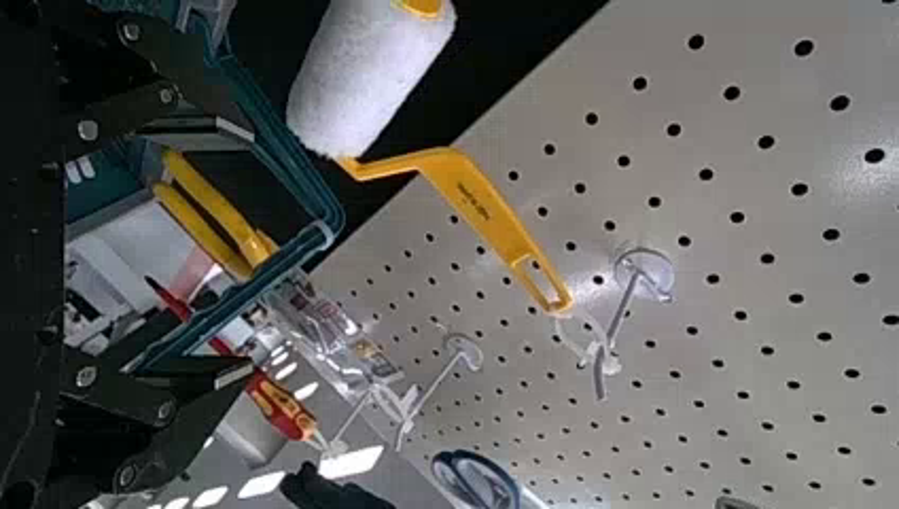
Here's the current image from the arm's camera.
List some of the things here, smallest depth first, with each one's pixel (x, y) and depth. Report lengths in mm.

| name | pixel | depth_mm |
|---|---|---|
| white paint roller | [365, 58] | 163 |
| yellow plastic handle | [454, 174] | 203 |
| white pegboard hook | [649, 274] | 275 |
| yellow plastic handle | [253, 247] | 290 |
| clear plastic package | [306, 314] | 306 |
| yellow plastic handle | [168, 196] | 308 |
| blue black scissors | [480, 482] | 330 |
| white pegboard hook | [463, 348] | 389 |
| red yellow screwdriver | [276, 404] | 410 |

